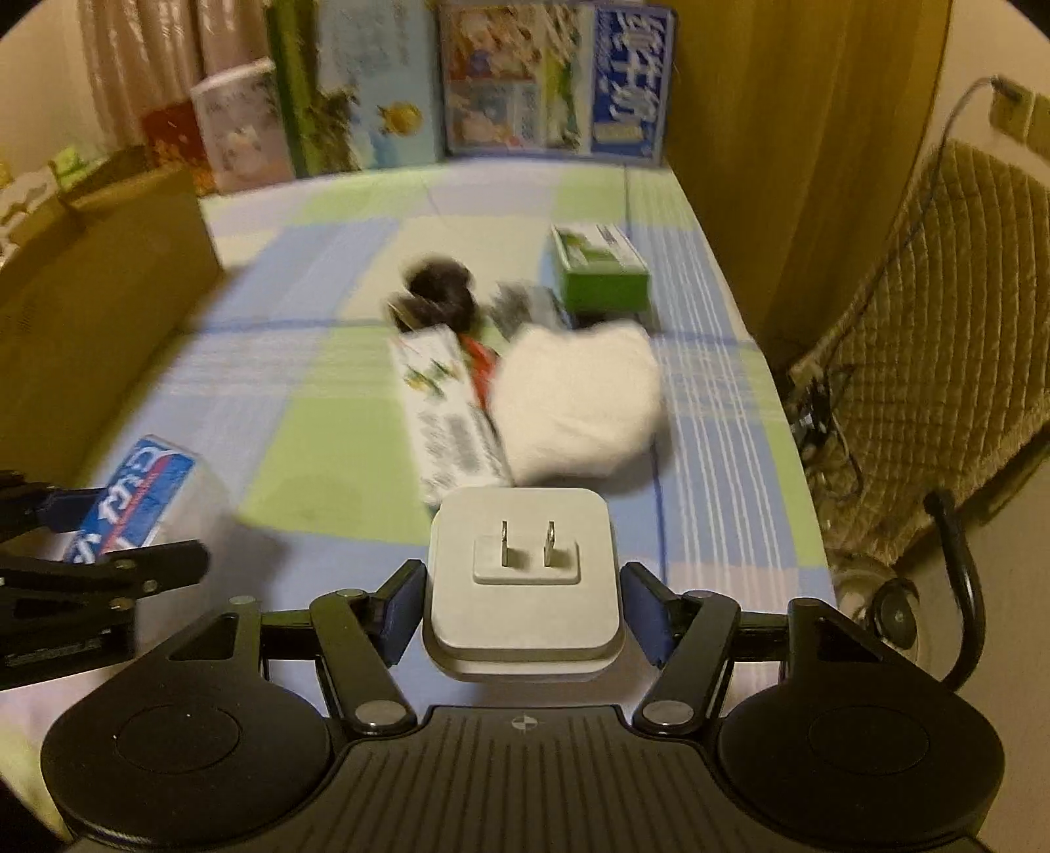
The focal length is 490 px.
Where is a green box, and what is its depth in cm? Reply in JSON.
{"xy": [603, 273], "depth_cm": 29.5}
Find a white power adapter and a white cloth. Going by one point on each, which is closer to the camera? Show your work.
White power adapter: pixel (523, 590), depth ≈ 12.1 cm
White cloth: pixel (574, 398), depth ≈ 23.3 cm
Compare the depths: 12.1 < 23.3
Answer: white power adapter
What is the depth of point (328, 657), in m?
0.069
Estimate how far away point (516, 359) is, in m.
0.252
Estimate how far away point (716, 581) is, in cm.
21.6
